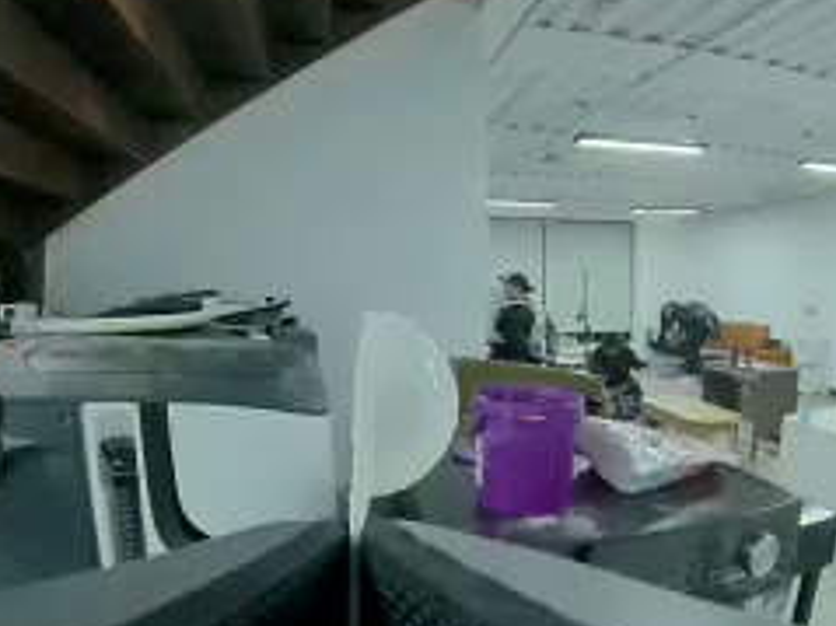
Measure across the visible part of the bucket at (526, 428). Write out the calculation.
True size ≈ 13.5 cm
Edges: (477, 451), (571, 451)
Apparent size = 571 - 477 = 94 px
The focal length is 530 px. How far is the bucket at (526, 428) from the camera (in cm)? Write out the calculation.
Distance from the camera = focal length · true size / apparent size = 530 · 13.5 / 94 = 76.1 cm
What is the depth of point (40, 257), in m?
1.984
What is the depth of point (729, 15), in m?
2.392
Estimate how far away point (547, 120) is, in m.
4.371
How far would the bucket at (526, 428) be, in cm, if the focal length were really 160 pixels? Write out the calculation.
Distance from the camera = focal length · true size / apparent size = 160 · 13.5 / 94 = 23.0 cm
